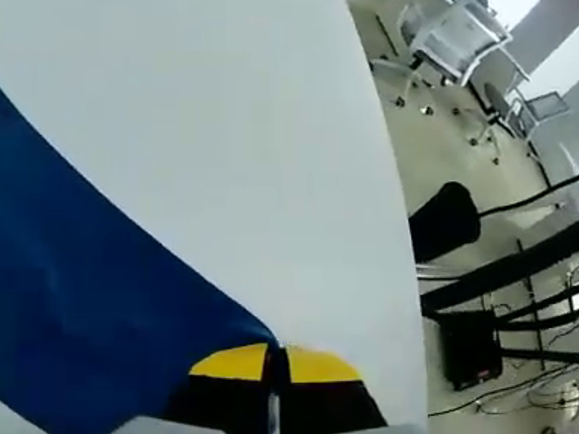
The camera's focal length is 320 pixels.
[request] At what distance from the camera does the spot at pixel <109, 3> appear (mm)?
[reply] I'd say 185 millimeters.
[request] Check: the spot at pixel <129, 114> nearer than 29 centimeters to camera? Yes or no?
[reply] Yes
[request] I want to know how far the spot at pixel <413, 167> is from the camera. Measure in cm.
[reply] The depth is 166.1 centimeters.
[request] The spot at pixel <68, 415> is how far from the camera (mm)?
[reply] Somewhere near 79 millimeters.
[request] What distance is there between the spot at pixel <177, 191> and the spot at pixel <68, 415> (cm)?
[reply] Close to 11.3 centimeters.
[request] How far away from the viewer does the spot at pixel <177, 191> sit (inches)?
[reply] The spot at pixel <177, 191> sits about 5.8 inches away.
